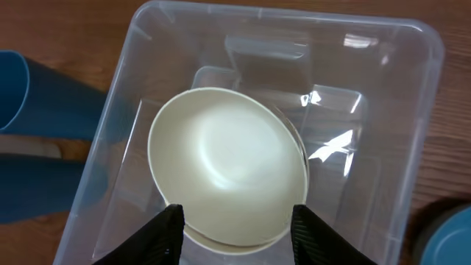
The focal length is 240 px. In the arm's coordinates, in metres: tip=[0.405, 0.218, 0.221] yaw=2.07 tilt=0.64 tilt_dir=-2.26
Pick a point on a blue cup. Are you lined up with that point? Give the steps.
Blue cup: pixel (51, 106)
Spot straight below the gripper: (274, 190)
Error right in the image: about -0.233 m
Error up in the image: about 0.086 m
Image right, in the arm's axes = (cos(yaw), sin(yaw)) = (cos(2.07), sin(2.07)) = (-0.479, 0.878)
Image up, in the arm's axes = (-sin(yaw), cos(yaw)) = (-0.878, -0.479)
Move = error right * image right + error up * image up = -0.233 * (-0.479, 0.878) + 0.086 * (-0.878, -0.479) = (0.036, -0.246) m
New position = tip + move = (0.405, 0.218) + (0.036, -0.246) = (0.441, -0.028) m
Distance to move = sqrt(0.036^2 + (-0.246)^2) = 0.249 m
Lined up (within 0.02 m)? 0.249 >= 0.02, so no
